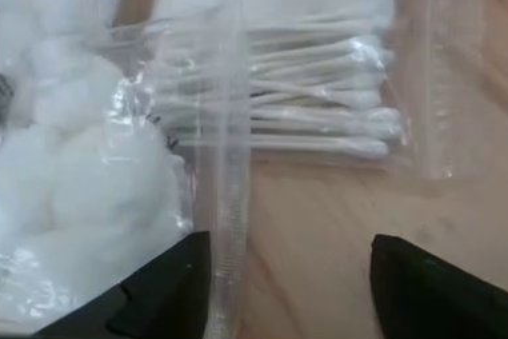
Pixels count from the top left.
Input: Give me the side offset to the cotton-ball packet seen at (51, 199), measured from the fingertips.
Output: left: 61 millimeters
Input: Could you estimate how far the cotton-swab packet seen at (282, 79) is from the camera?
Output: approximately 126 millimeters
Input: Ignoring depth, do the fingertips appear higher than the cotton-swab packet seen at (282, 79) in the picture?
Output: no
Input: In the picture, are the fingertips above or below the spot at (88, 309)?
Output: above
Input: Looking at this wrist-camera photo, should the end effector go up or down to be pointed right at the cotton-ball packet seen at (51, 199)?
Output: up
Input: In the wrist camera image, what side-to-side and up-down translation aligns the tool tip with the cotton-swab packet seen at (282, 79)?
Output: left: 2 millimeters / up: 37 millimeters
